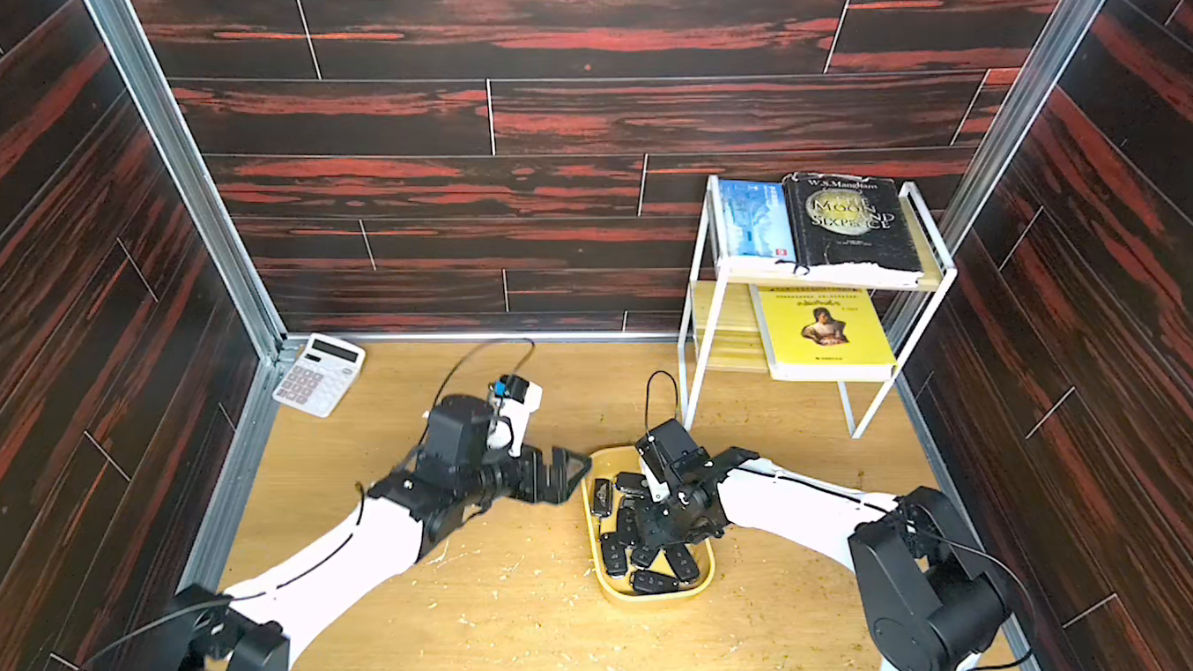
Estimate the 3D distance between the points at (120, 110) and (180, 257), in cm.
21.2
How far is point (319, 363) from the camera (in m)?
1.166
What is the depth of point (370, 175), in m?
0.997
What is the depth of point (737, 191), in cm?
94.0
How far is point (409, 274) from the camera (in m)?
1.143
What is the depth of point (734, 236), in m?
0.875
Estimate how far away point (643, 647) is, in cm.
87.4
